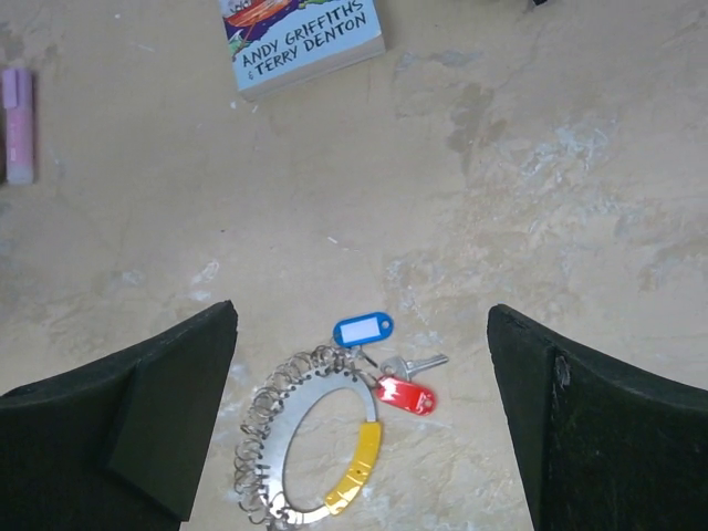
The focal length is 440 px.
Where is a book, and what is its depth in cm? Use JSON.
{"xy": [283, 41], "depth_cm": 36.6}
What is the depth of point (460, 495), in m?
0.326
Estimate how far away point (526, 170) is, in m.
0.337
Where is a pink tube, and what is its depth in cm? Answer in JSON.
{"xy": [16, 132], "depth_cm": 42.0}
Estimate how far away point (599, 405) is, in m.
0.081
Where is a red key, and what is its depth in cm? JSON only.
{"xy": [412, 397], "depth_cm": 33.7}
